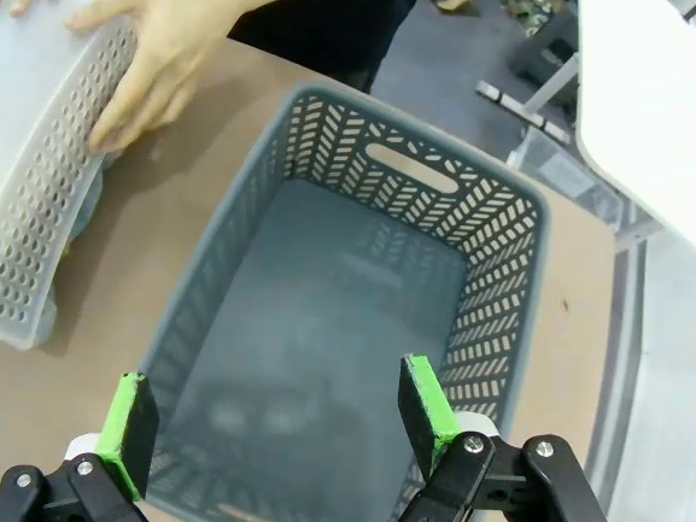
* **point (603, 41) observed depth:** 70.4 cm
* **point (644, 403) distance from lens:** 127.7 cm
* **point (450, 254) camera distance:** 42.1 cm
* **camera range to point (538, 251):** 30.3 cm
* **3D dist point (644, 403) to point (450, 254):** 140.3 cm
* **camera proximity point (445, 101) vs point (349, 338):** point (349, 338)
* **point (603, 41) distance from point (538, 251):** 70.7 cm
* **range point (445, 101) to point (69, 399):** 165.8 cm
